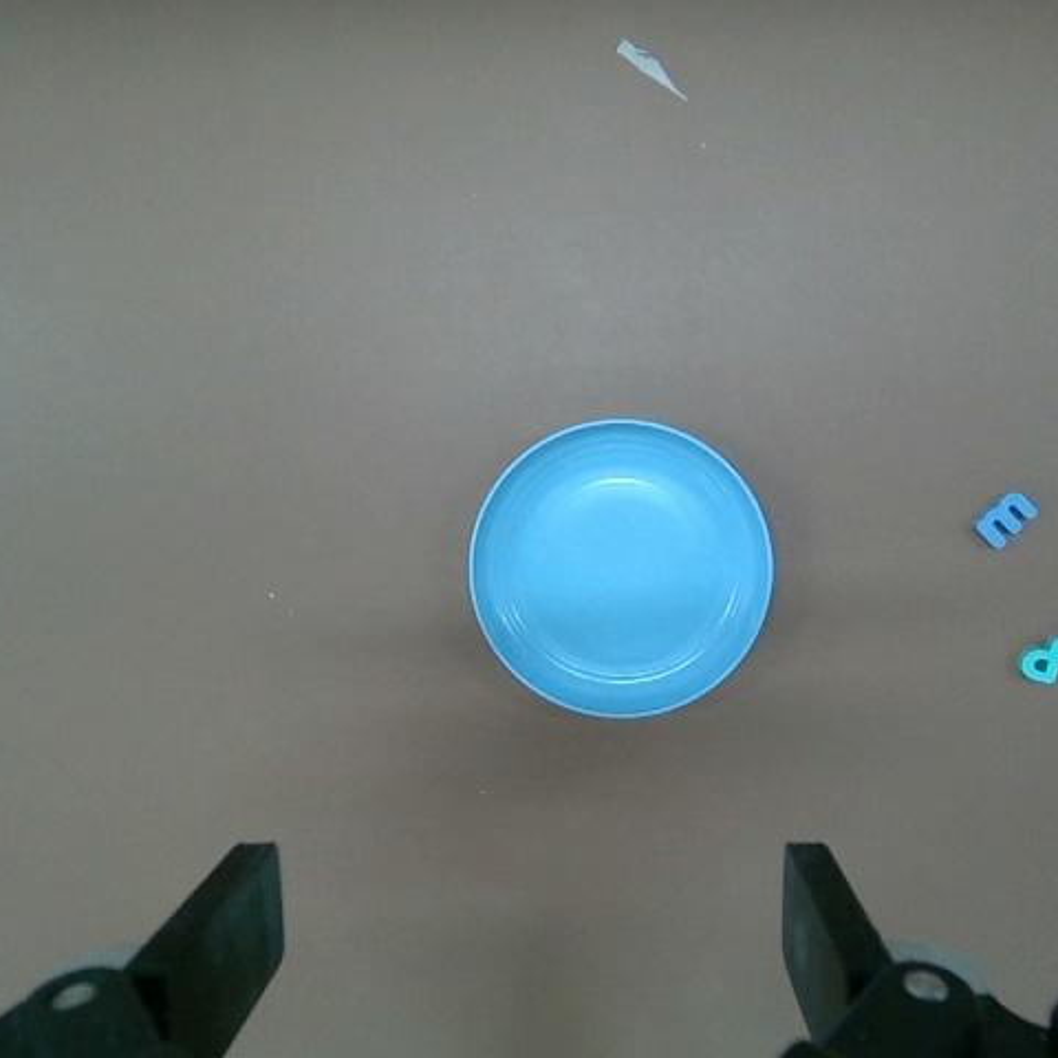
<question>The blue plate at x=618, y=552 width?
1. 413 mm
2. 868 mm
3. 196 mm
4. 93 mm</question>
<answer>3</answer>
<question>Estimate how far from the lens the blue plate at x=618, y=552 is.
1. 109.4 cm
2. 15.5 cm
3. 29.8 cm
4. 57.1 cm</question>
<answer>4</answer>
